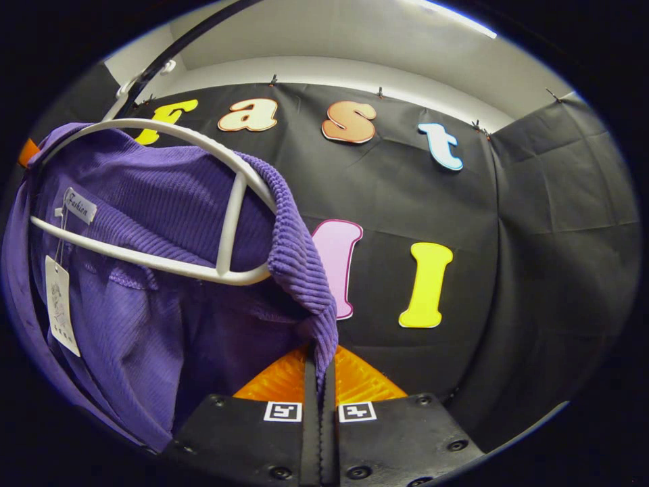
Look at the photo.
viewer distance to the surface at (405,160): 673 mm
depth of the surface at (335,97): 704 mm
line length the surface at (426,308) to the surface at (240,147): 834 mm
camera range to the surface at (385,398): 69 mm
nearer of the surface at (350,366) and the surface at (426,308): the surface at (350,366)
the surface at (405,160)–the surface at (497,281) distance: 631 mm
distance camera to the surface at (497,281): 631 mm
